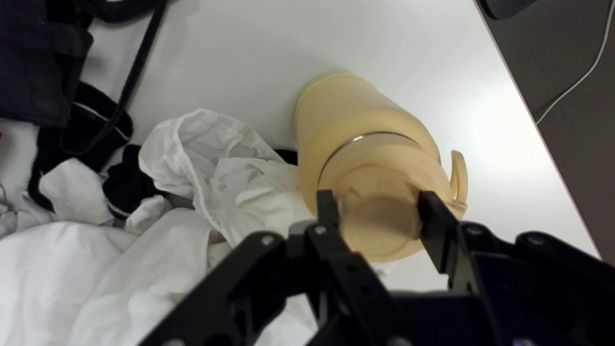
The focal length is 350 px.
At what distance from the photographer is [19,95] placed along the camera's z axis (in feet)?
1.03

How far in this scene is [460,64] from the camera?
0.38 m

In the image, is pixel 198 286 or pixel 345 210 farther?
pixel 345 210

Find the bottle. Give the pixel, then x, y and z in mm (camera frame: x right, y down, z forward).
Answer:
(346,107), at (22, -41, 217)

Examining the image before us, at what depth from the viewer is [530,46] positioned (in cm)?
130.1

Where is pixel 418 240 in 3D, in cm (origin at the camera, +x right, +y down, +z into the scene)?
(5.2, 3.2, 16.9)

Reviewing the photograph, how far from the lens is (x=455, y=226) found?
13.1cm

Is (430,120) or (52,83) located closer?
(52,83)

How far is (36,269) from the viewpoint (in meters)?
0.36

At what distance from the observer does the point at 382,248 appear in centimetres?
16.9

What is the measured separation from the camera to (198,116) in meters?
0.34

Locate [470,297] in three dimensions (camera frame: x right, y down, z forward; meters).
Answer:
(0.043, 0.033, 0.095)

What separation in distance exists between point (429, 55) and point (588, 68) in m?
1.35

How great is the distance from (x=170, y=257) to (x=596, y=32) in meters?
1.62

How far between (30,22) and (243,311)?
0.31 metres

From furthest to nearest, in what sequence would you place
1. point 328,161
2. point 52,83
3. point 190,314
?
point 52,83 → point 328,161 → point 190,314

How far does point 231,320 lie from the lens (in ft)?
0.28

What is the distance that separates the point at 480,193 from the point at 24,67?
0.49 meters
